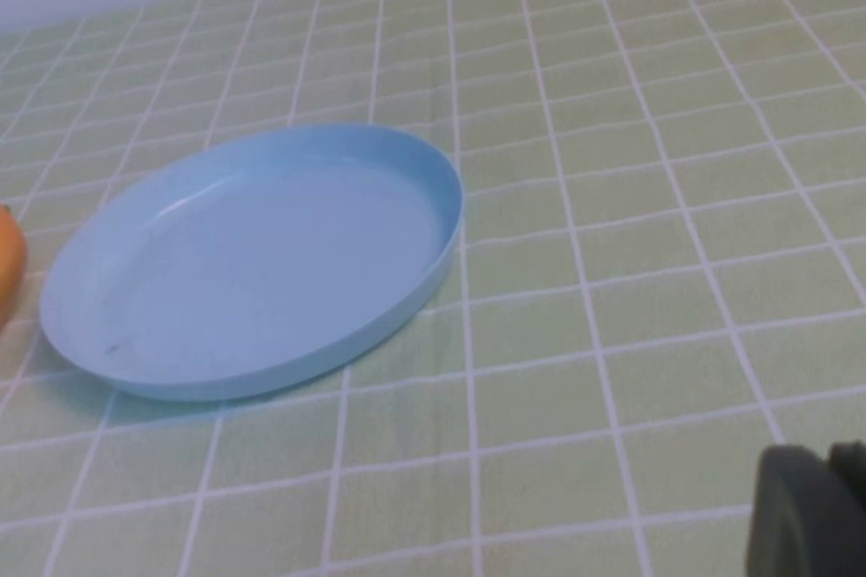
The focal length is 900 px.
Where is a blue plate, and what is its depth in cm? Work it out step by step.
Pixel: (257, 260)
Opposite edges: (46, 339), (462, 194)
Span in the image = sqrt((462 - 46)^2 + (339 - 194)^2) = 441 px
Physical span ≈ 18.0 cm
Distance = focal length * physical span / span in the image = 900 * 18.0 / 441 = 36.7 cm
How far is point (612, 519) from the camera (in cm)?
27.7
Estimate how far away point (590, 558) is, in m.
0.268
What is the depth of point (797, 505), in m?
0.099
